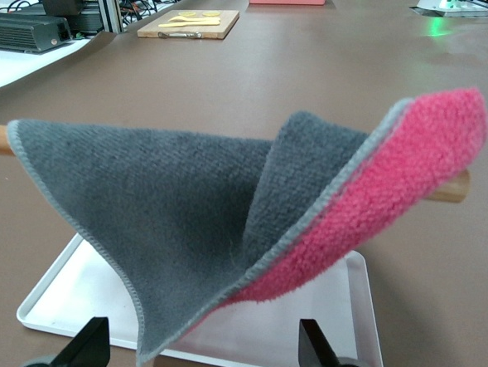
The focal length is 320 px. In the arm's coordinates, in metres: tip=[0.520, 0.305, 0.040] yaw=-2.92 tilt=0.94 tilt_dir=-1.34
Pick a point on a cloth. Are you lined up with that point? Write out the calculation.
Cloth: at (205, 222)
Spot straight below the gripper: (205, 324)
Offset right in the picture ≈ 0.003 m
Offset up in the picture ≈ 0.023 m
Picture right, in the arm's axes = (cos(yaw), sin(yaw)) = (cos(-2.92), sin(-2.92)) = (-0.976, -0.220)
Picture up, in the arm's axes = (-sin(yaw), cos(yaw)) = (0.220, -0.976)
Move = offset right · picture right + offset up · picture up = 0.003 · (-0.976, -0.220) + 0.023 · (0.220, -0.976) = (0.002, -0.023) m
Goal = tip + move = (0.520, 0.305) + (0.002, -0.023) = (0.522, 0.282) m
Length of the move = √(0.002² + (-0.023)²) = 0.023 m
Lined up (within 0.02 m)? 0.023 ≥ 0.02, so no
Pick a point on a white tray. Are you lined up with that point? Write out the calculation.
White tray: at (249, 336)
Spot straight below the gripper: (205, 324)
Offset right in the picture ≈ 0.024 m
Offset up in the picture ≈ 0.017 m (measured parallel to the ground, though from here the point appears below the landing spot)
Picture right, in the arm's axes = (cos(yaw), sin(yaw)) = (cos(-2.92), sin(-2.92)) = (-0.976, -0.220)
Picture up, in the arm's axes = (-sin(yaw), cos(yaw)) = (0.220, -0.976)
Move = offset right · picture right + offset up · picture up = 0.024 · (-0.976, -0.220) + 0.017 · (0.220, -0.976) = (-0.020, -0.022) m
Goal = tip + move = (0.520, 0.305) + (-0.020, -0.022) = (0.500, 0.283) m
Length of the move = √((-0.020)² + (-0.022)²) = 0.030 m
Lined up (within 0.02 m)? 0.030 ≥ 0.02, so no
